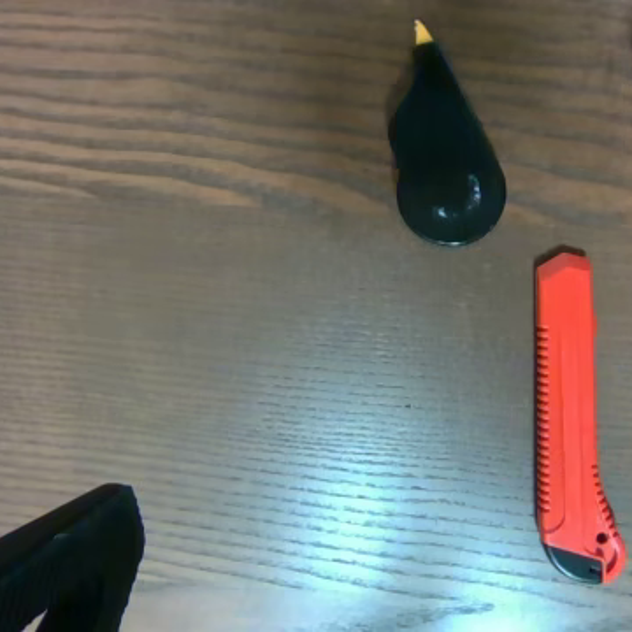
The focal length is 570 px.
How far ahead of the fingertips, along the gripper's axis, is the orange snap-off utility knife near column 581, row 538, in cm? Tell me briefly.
11.3cm in the pointing direction.

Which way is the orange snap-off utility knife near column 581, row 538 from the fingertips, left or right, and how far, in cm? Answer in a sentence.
It's 8.1cm right.

